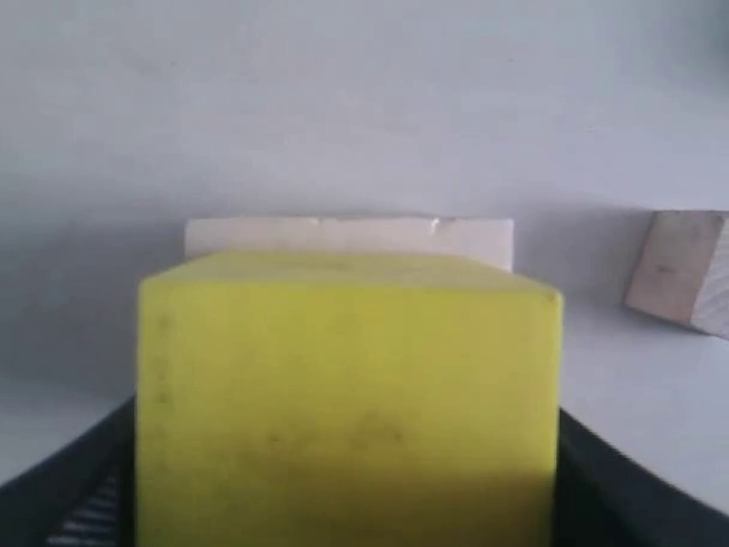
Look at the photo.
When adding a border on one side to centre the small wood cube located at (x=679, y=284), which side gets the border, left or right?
right
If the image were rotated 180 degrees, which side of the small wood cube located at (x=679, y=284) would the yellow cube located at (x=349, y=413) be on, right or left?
right
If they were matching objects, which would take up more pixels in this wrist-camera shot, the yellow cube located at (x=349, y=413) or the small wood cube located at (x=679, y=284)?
the yellow cube
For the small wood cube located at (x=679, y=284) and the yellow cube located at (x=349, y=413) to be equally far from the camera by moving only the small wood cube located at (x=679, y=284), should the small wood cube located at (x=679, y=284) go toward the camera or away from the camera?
toward the camera
